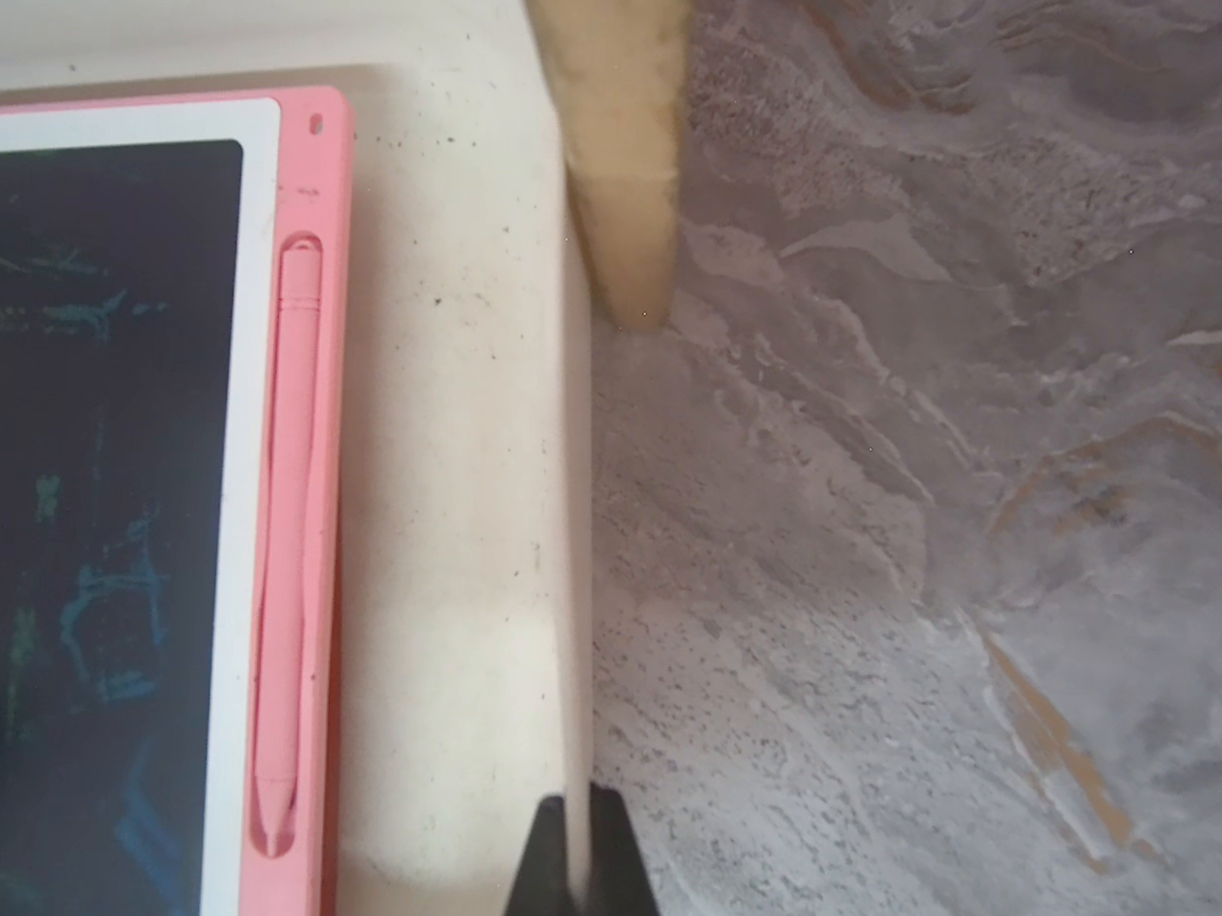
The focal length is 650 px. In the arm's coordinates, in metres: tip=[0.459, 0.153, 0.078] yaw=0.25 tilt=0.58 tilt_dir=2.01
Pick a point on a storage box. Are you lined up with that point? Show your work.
Storage box: pixel (469, 497)
Where the gripper would land: (606, 721)
Gap right in the picture ≈ -0.032 m
Gap up in the picture ≈ 0.049 m
Picture right, in the arm's axes = (cos(yaw), sin(yaw)) = (cos(0.25), sin(0.25)) = (0.969, 0.247)
Picture up, in the arm's axes = (-sin(yaw), cos(yaw)) = (-0.247, 0.969)
Move = gap right · picture right + gap up · picture up = -0.032 · (0.969, 0.247) + 0.049 · (-0.247, 0.969) = (-0.043, 0.040) m
Target = tip + move = (0.459, 0.153) + (-0.043, 0.040) = (0.416, 0.193) m
Length of the move = √((-0.043)² + 0.040²) = 0.059 m
Lined up (within 0.02 m)? 0.059 ≥ 0.02, so no
